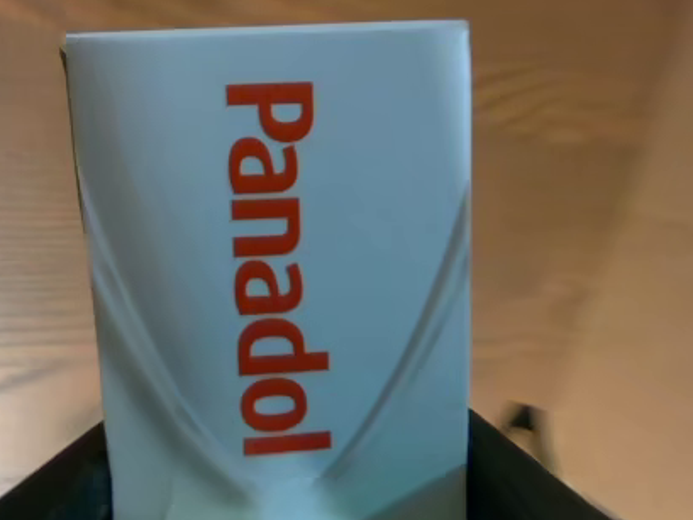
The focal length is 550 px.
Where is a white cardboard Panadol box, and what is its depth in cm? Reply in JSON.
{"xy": [273, 138], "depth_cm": 6.6}
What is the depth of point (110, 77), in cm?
6.3
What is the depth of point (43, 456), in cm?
32.2
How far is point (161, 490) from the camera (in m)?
0.071
